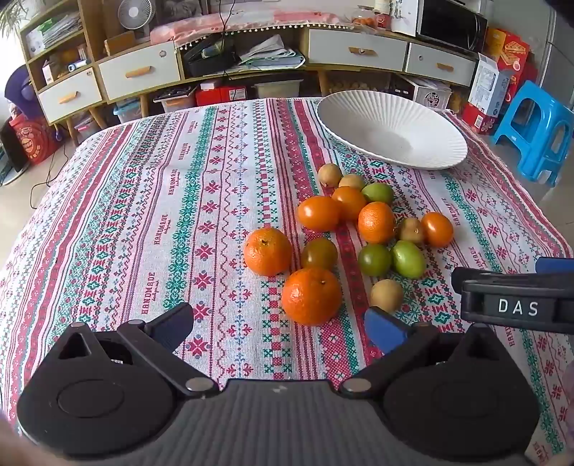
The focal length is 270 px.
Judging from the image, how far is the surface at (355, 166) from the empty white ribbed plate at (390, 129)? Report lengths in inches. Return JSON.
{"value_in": 4.8}
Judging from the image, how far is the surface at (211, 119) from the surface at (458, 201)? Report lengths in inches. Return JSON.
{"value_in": 14.7}
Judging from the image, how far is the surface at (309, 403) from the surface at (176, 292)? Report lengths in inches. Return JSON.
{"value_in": 7.1}
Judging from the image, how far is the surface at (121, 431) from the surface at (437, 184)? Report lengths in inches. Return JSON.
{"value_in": 13.7}
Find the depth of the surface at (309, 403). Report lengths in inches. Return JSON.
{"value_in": 2.1}
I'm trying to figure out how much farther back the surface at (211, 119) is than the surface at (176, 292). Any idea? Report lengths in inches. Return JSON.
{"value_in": 6.9}
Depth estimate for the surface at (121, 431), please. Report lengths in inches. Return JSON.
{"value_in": 1.5}
